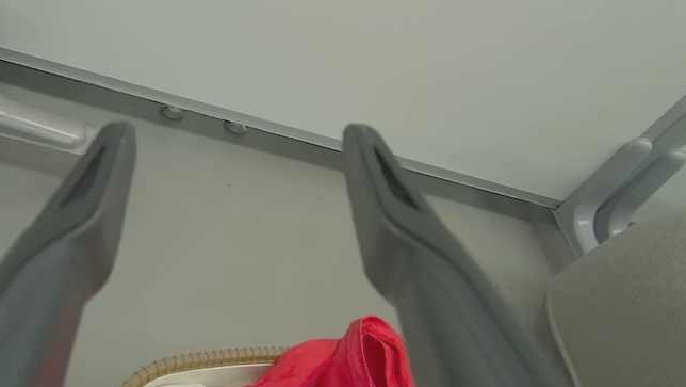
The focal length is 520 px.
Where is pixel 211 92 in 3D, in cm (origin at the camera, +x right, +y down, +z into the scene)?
(-17.4, -13.6, 68.1)

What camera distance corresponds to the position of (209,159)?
74.3 centimetres

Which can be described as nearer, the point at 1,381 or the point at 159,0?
the point at 1,381

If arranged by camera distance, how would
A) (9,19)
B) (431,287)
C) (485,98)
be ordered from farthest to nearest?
1. (485,98)
2. (9,19)
3. (431,287)

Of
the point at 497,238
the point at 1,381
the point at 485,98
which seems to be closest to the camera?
the point at 1,381

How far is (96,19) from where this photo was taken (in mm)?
569

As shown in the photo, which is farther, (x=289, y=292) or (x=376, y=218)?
(x=289, y=292)

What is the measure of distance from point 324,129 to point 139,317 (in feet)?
1.18

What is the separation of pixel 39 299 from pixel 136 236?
22.92 inches

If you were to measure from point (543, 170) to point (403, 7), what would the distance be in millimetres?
386

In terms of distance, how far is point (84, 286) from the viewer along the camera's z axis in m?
0.08

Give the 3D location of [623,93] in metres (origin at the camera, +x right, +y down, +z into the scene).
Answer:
(0.375, -0.140, 0.782)

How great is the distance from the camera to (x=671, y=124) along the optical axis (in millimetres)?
842

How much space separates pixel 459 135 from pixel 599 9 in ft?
0.77

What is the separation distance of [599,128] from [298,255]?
18.46 inches

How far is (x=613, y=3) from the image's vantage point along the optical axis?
669mm

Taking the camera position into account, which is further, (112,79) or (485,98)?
(485,98)

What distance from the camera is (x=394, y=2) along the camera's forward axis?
0.62m

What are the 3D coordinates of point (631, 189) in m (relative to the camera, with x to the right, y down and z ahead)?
(0.441, -0.013, 0.925)

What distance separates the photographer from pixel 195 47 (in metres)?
0.62

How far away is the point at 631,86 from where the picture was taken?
30.52 inches

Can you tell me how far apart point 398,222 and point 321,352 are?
38.5 cm

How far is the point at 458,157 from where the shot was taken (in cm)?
83.6
